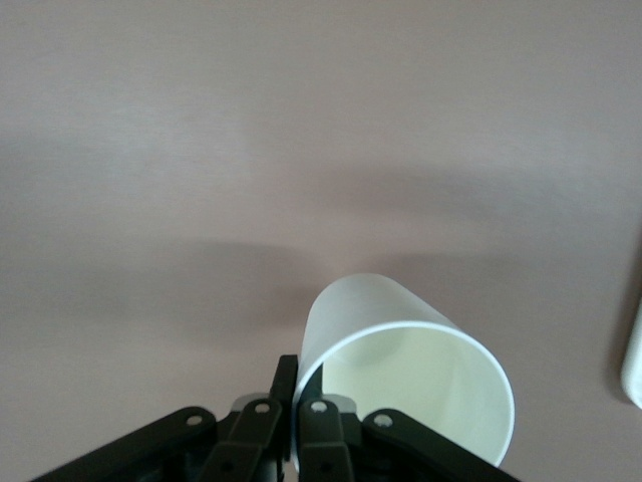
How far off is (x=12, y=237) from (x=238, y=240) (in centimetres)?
15.1

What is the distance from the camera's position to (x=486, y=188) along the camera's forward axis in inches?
10.69

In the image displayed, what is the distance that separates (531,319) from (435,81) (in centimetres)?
18.8

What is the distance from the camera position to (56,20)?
0.236m

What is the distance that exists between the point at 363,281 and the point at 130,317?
17.1 centimetres

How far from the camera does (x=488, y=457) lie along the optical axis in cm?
14.4

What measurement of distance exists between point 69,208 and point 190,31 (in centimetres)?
14.0

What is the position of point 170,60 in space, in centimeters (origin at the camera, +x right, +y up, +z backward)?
(-9.7, 11.6, -24.4)

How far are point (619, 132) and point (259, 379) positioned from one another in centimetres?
31.2

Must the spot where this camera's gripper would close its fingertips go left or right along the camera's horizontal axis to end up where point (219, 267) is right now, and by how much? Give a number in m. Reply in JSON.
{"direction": "left", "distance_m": 0.063}

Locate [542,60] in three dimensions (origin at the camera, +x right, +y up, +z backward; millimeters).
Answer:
(145, 123, -257)

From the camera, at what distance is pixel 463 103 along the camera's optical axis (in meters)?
0.259

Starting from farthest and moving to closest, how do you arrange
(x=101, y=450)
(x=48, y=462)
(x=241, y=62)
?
(x=48, y=462)
(x=241, y=62)
(x=101, y=450)

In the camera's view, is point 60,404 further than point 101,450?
Yes

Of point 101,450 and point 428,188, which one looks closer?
point 101,450

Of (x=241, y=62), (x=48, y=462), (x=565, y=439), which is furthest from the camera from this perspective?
(x=565, y=439)

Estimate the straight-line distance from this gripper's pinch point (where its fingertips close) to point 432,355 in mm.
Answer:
75

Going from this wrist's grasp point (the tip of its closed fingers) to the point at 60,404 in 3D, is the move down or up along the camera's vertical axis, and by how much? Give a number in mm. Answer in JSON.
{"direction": "down", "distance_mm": 55}

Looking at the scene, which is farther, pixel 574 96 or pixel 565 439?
pixel 565 439

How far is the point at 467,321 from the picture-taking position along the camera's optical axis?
0.291 m

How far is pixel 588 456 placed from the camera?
0.322 metres

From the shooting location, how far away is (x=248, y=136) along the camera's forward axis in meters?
0.256

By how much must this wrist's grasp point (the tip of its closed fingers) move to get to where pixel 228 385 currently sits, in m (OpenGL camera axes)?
(-0.062, -0.042, -0.126)

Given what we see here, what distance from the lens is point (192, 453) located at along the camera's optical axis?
0.106m

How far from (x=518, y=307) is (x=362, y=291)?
164mm

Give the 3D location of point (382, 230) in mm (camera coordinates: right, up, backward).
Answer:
(41, 10, -273)

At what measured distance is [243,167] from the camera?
0.259 metres
